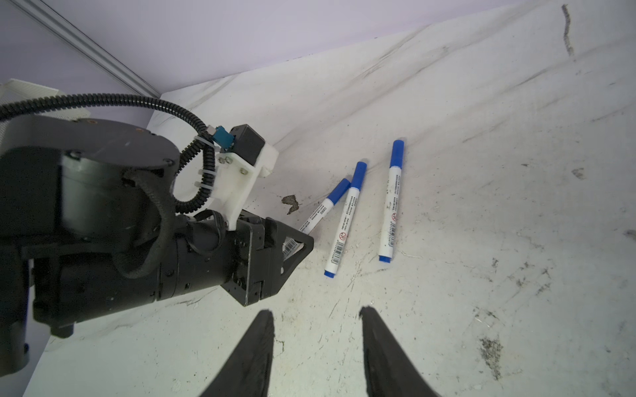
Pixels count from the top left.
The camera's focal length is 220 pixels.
### Please tell me the depth of pixel (530, 157) as seen from the camera. Measure in millimetres.
221 mm

### At what distance from the camera does pixel (405, 48) appear? Measure in millimetres.
328 mm

### what depth is pixel (106, 75) at
Measure in millimetres.
571 mm

### Let me know the depth of pixel (461, 362). Measure in millimetres.
193 mm

